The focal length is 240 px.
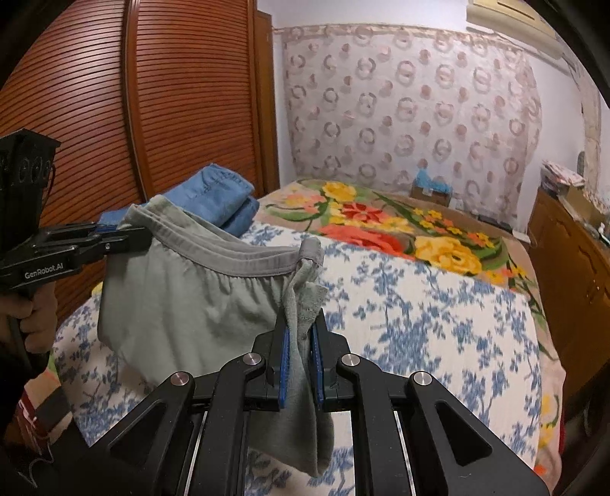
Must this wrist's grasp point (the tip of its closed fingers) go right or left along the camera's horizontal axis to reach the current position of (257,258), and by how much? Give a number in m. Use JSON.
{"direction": "left", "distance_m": 0.027}

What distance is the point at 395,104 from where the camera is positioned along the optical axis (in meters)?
1.477

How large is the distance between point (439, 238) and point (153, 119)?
127.6 cm

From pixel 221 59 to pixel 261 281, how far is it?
1184 millimetres

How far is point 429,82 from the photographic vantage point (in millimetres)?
1236

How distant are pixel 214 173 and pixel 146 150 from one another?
54.0 cm

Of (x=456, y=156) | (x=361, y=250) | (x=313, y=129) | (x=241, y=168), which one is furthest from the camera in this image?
(x=313, y=129)

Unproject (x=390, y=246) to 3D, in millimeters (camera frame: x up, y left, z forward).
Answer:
(25, -355, 870)

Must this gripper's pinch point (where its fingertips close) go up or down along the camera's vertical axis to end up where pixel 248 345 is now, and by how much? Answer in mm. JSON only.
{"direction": "down", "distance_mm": 20}

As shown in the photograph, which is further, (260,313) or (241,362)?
(260,313)

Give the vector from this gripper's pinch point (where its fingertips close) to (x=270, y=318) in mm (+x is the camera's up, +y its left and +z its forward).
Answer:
(-1, 17, 2)

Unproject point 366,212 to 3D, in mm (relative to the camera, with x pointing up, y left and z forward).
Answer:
(199, -332, 1119)

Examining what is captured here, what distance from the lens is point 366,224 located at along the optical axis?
1024 millimetres

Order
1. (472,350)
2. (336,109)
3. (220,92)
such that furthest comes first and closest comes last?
(336,109), (220,92), (472,350)

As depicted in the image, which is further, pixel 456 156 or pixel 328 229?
pixel 456 156

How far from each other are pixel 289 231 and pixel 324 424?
1.206 feet

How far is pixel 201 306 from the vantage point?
148 millimetres

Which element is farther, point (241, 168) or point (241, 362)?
point (241, 168)

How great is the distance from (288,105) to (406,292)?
2.178 meters

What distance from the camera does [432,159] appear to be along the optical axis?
1.565 meters

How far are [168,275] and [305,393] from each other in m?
0.128

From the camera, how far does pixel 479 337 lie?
218 mm

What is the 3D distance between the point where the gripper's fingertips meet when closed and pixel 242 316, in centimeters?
3.7

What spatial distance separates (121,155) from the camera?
62.6 centimetres

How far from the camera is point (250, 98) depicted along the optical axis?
1.050m

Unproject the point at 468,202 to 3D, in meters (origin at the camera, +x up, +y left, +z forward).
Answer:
(0.415, -1.387, 1.530)

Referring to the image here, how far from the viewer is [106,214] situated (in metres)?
0.297
